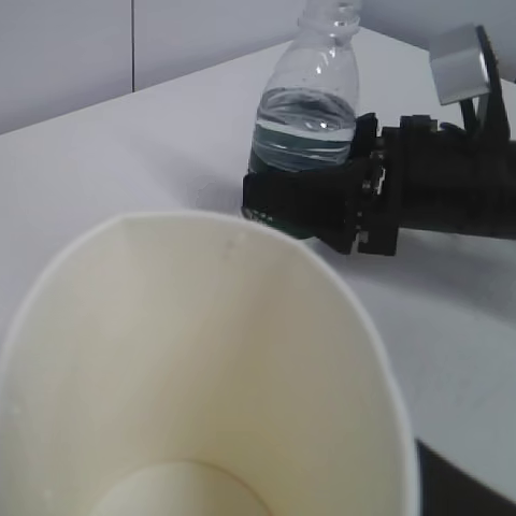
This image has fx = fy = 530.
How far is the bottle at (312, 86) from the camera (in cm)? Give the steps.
Actual size ≈ 4.9 cm
Opposite edges: (269, 81), (357, 93)
Apparent size = √((357 − 269)² + (93 − 81)²) = 89 px
Distance from the camera = focal length × actual size / apparent size = 530 × 4.9 / 89 = 29.2 cm
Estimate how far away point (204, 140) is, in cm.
49.9
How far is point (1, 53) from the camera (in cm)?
45.4
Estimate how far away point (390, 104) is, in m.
0.59
